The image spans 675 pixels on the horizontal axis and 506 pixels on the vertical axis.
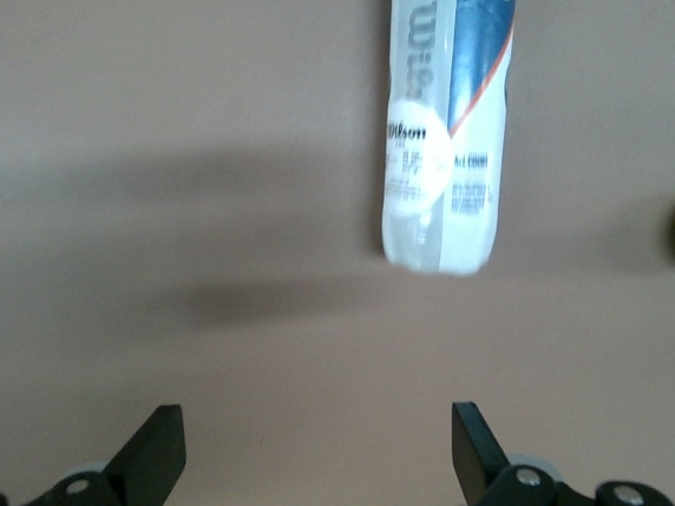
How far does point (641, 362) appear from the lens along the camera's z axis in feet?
1.226

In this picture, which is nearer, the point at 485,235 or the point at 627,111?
the point at 485,235

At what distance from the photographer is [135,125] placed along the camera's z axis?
1.011 ft

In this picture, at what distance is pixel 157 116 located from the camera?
30.7cm

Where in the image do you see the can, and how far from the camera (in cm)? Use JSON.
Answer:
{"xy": [446, 113], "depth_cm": 24.8}

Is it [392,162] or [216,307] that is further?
[216,307]

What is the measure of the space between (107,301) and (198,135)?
5.49 inches

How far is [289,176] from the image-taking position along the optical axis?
1.056 feet

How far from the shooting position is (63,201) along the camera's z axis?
12.52 inches

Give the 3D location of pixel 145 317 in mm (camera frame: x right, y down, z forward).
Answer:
(-142, 48, 342)

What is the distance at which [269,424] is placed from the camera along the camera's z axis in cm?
36.9

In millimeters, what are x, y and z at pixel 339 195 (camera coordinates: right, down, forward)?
(1, -41, 327)

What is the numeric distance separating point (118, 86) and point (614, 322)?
1.345 feet

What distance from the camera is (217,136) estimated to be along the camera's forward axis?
1.026 feet

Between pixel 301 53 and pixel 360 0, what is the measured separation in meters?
0.052

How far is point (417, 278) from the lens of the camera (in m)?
0.345

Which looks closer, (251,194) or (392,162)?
(392,162)

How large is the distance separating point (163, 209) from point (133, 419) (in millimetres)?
170
